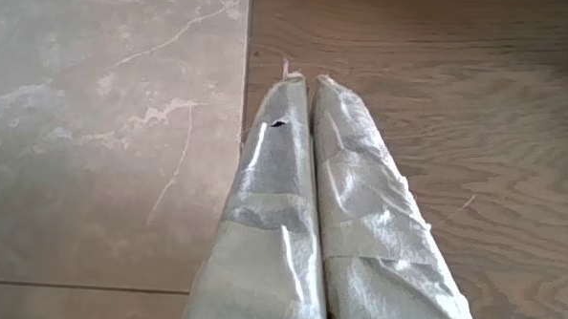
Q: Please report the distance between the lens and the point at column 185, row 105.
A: 0.758 metres.
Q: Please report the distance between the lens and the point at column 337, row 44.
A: 0.791 metres.
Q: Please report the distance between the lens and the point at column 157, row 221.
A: 0.714 metres.
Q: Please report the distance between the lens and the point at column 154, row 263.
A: 0.699 metres.
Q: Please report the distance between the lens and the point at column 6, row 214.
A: 0.709 metres.
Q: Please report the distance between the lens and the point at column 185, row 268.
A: 0.698 metres.
